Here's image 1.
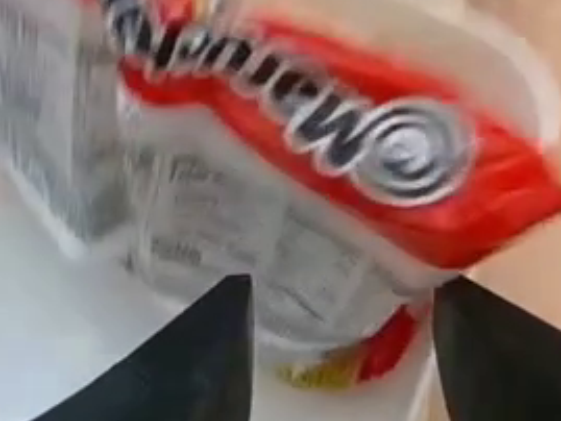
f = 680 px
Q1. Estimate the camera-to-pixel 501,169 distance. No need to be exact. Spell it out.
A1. Nine centimetres

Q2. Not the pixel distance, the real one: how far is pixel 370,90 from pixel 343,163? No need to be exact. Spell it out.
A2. One centimetre

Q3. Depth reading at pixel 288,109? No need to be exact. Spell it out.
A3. Nine centimetres

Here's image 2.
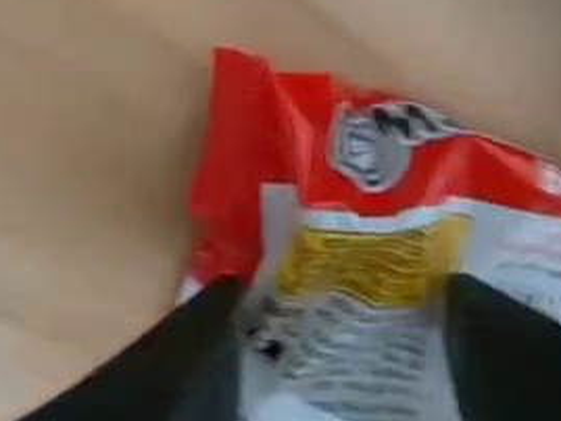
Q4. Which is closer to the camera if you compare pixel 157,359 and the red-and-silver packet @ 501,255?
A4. Pixel 157,359

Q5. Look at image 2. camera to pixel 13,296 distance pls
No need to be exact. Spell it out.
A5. Thirteen centimetres

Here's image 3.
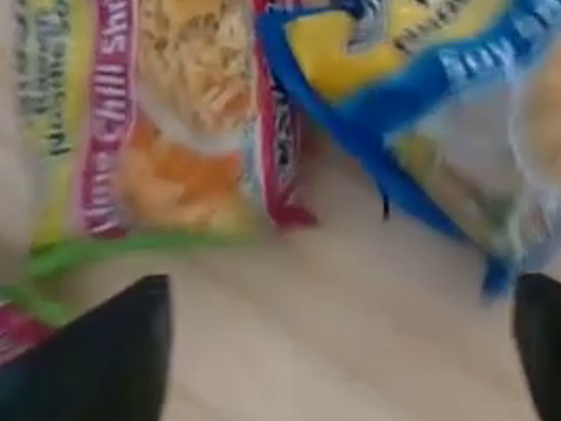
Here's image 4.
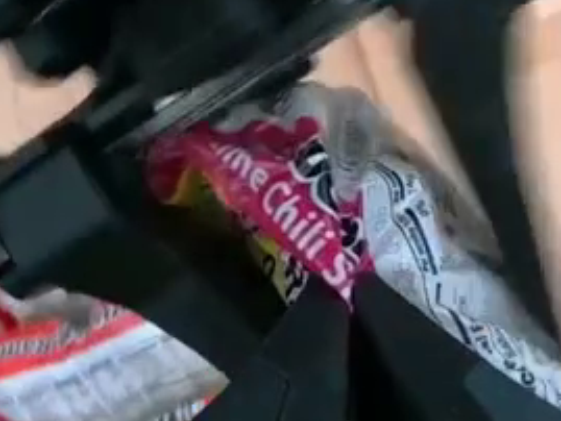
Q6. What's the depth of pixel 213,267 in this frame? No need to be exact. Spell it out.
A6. Thirteen centimetres

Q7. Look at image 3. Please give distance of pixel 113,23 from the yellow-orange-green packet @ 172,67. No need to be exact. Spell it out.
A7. Three centimetres

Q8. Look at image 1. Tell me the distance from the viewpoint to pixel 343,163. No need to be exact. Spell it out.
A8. Nine centimetres

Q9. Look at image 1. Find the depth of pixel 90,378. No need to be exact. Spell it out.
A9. Seventeen centimetres

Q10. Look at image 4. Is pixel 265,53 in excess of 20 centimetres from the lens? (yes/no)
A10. No

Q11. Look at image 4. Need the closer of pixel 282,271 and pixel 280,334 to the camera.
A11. Pixel 280,334

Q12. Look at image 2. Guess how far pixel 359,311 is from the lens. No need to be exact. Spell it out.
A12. Ten centimetres

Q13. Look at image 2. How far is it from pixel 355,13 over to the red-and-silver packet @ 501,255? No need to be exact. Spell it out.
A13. Five centimetres

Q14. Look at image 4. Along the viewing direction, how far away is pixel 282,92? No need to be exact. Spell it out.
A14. Fourteen centimetres

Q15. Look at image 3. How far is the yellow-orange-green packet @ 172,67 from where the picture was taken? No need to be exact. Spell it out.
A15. Twenty-one centimetres

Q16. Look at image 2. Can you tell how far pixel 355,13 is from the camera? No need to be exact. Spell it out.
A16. Thirteen centimetres

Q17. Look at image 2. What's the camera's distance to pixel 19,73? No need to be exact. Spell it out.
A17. Eleven centimetres

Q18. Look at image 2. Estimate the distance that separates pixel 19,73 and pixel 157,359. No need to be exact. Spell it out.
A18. Six centimetres

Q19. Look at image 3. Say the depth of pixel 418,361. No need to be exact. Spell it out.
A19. Twenty-two centimetres

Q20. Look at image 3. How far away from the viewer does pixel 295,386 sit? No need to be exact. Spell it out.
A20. Twenty-three centimetres

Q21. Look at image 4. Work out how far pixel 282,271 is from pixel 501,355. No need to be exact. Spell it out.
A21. Four centimetres

